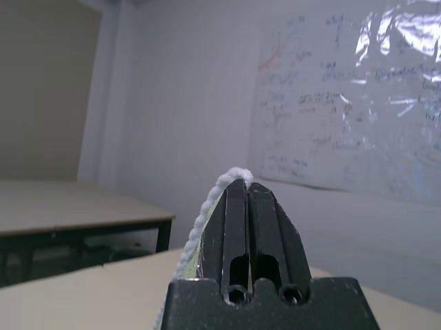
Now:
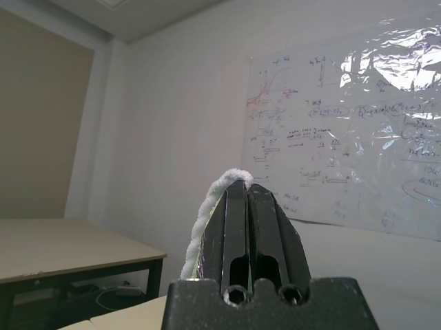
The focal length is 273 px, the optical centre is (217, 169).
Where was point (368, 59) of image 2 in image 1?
[389, 18]
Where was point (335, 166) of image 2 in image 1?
[346, 131]
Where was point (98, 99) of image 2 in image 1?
[107, 63]
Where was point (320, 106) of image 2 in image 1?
[335, 70]
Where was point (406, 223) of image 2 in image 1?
[415, 189]
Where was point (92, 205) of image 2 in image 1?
[103, 170]
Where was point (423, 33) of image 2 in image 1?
out of view
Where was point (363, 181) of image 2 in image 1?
[374, 147]
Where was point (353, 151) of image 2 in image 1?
[366, 116]
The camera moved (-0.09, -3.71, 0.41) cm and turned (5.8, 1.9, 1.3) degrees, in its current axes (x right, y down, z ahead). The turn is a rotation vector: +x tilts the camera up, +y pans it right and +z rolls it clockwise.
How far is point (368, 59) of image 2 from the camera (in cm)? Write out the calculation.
Match in image 1: (389, 18)
Lens distortion: small
Corrected for the turn = (389, 18) rotated by (-5.8, -1.9, -1.3) degrees = (366, 51)
Shift in y = 51 - 59 = -8 px, too small to triangulate
Estimated depth ≈ 101.4 cm
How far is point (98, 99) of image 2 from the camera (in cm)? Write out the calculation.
Match in image 1: (107, 63)
Lens distortion: small
Corrected for the turn = (107, 63) rotated by (-5.8, -1.9, -1.3) degrees = (98, 95)
Shift in y = 95 - 99 = -4 px, too small to triangulate
Estimated depth ≈ 217.3 cm
